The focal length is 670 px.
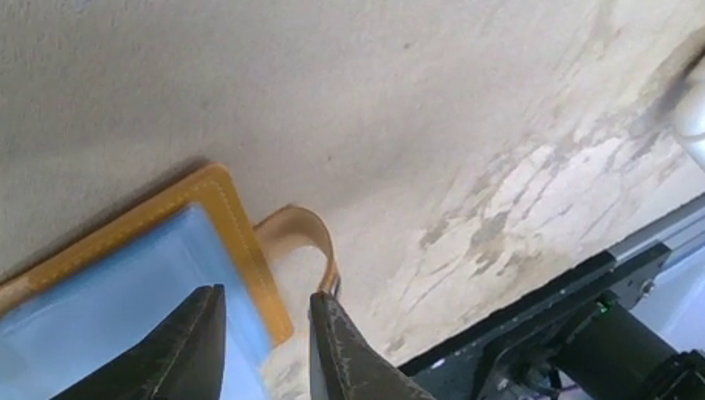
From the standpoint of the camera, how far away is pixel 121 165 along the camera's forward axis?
0.16 metres

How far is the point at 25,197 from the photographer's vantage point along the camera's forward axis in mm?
151

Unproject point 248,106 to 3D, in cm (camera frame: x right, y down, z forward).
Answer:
(-2.8, -2.5, 17.8)

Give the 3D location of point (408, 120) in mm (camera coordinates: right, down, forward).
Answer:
(19, -27, 229)

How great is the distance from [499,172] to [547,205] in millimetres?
70

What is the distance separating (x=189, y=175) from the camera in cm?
17.4

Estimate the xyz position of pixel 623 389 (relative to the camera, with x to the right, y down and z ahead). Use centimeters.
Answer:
(17.5, 12.3, 44.6)

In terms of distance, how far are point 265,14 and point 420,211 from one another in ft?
0.43

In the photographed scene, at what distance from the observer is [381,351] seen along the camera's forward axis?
0.34 m

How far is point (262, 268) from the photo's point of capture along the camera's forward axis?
0.703 ft

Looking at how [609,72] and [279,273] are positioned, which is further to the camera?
[609,72]

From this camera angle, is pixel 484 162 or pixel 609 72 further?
pixel 609 72

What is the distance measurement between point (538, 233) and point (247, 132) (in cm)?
23.3

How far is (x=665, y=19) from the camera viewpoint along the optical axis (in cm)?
30.4

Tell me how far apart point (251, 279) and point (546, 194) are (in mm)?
187

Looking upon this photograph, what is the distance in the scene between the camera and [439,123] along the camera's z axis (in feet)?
0.79

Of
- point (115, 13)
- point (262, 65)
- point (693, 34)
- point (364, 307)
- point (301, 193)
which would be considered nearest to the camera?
point (115, 13)

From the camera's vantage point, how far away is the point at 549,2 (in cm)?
23.8

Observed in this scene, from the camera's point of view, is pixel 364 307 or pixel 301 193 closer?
pixel 301 193

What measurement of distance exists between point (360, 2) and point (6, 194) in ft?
0.34

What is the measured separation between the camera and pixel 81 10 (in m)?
0.13

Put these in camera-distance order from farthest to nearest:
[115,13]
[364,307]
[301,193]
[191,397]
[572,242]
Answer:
[572,242], [364,307], [301,193], [115,13], [191,397]

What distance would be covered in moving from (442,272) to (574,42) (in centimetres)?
12.1
